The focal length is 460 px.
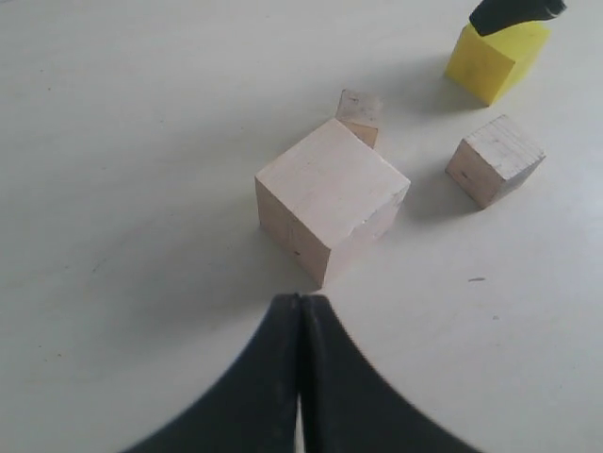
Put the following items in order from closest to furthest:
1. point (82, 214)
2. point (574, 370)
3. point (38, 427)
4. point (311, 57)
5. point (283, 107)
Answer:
point (38, 427)
point (574, 370)
point (82, 214)
point (283, 107)
point (311, 57)

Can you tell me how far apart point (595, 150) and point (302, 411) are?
0.450 m

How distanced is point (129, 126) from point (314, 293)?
9.30 inches

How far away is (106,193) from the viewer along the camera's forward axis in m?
0.405

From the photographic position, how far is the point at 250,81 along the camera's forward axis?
475 millimetres

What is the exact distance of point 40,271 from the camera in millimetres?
369

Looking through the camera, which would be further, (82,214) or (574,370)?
(82,214)

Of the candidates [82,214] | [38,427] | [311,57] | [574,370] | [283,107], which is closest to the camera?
[38,427]

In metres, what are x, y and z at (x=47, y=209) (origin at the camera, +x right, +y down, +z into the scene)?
(-0.213, 0.003, 0.396)

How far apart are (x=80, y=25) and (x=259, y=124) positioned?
237 millimetres

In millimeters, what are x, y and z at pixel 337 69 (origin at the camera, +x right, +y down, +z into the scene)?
(40, -142, 486)

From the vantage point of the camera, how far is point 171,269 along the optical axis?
0.373 metres

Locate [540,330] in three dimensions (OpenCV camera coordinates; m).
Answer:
(0.184, 0.096, 0.358)

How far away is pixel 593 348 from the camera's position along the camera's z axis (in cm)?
35.3

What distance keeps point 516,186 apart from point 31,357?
1.356ft

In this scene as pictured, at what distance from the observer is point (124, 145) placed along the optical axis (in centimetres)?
43.1

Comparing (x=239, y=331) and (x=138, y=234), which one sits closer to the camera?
(x=239, y=331)

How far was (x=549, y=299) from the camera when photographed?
0.371 m

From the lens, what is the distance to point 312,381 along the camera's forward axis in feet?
0.275

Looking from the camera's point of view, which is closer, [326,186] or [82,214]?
[326,186]

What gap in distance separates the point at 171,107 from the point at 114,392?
0.260 m

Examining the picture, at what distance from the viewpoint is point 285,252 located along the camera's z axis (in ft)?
1.252

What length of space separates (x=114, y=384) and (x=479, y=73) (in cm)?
41.5
